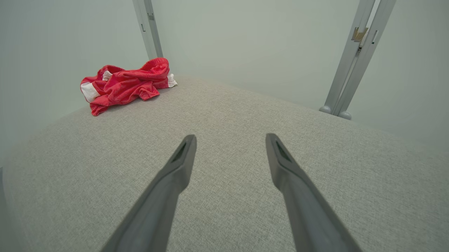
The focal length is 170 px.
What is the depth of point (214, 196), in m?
0.22
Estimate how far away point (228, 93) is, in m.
0.45
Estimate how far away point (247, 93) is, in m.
0.46
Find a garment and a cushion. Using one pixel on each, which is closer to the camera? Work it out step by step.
Garment: at (111, 88), depth ≈ 38.6 cm
Cushion: at (80, 172), depth ≈ 26.6 cm
Comparison: 26.6 < 38.6
Closer to the camera: cushion
